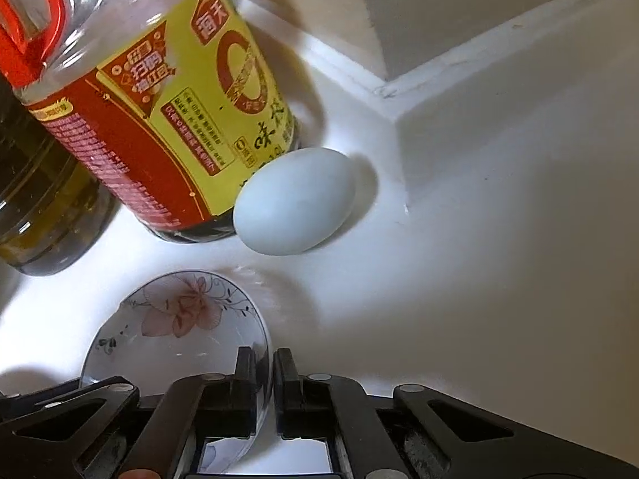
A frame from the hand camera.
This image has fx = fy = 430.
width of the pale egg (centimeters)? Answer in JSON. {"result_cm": 6.0}
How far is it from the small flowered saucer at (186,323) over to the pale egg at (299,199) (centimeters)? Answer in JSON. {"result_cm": 7.2}
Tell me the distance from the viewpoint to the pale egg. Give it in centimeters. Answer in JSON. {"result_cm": 18.2}
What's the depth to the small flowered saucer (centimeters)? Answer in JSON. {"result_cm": 17.6}
